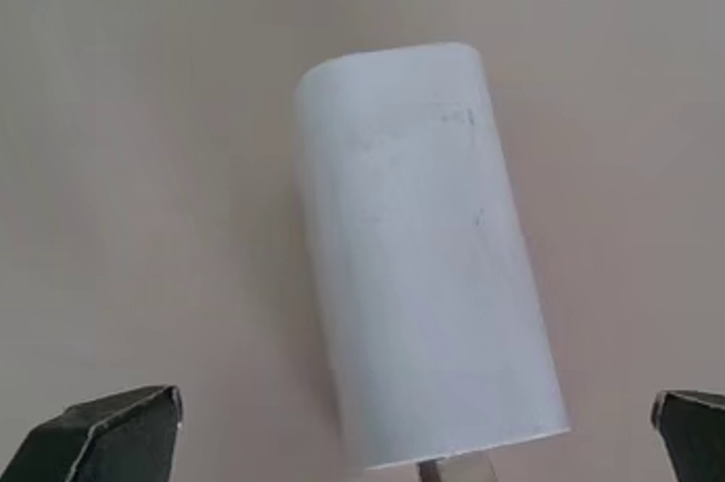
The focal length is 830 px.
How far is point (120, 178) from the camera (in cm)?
13.2
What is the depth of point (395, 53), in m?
0.120
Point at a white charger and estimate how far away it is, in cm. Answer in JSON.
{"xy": [427, 255], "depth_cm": 11.3}
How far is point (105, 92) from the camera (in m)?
0.134
